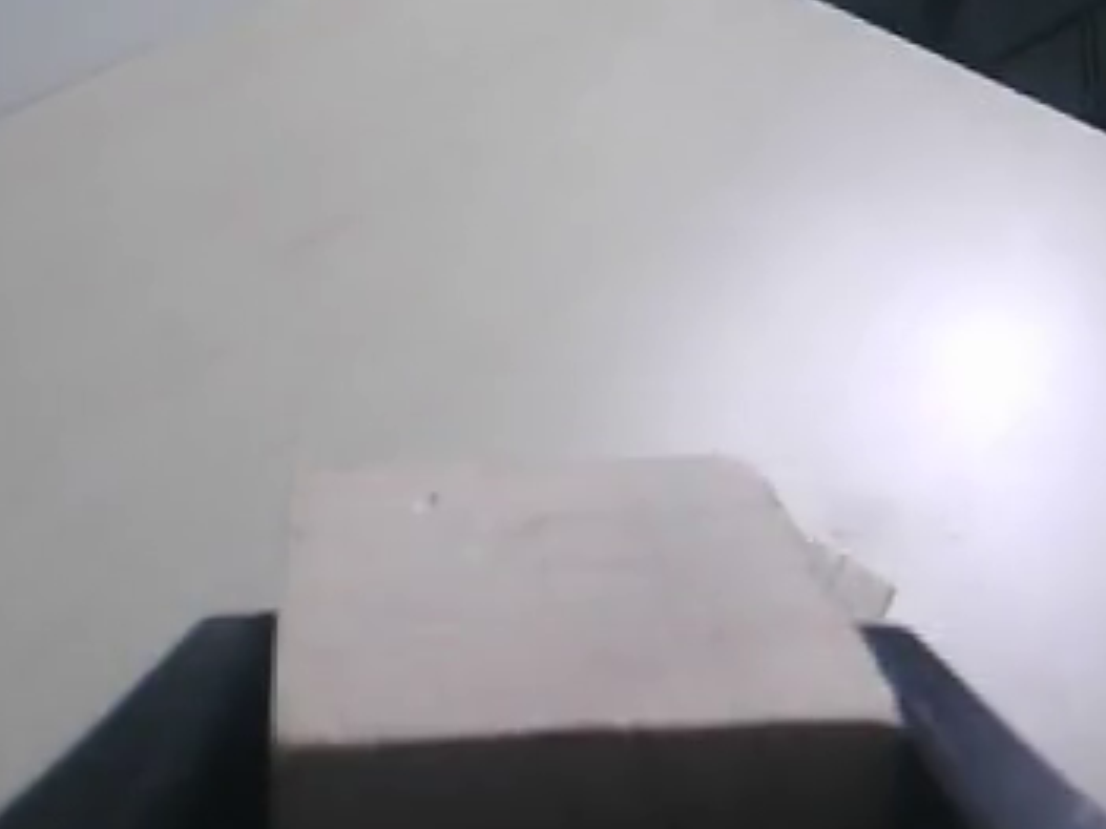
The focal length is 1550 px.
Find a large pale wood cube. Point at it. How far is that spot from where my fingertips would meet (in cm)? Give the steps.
Where the fingertips would meet: pixel (576, 734), depth: about 12.0 cm
Large pale wood cube: pixel (584, 723), depth: about 9.6 cm
Forward = object depth - fingertip depth = 9.6 - 12.0 = -2.4 cm
Right of the fingertips: about 0.0 cm
Down from the fingertips: about -0.7 cm
Distance = sqrt(forward^2 + right^2 + down^2) = sqrt((-2.4)^2 + 0.0^2 + (-0.7)^2) = 2.5 cm
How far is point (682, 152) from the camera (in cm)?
79.1
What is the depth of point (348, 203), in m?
0.68
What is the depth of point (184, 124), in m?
0.69
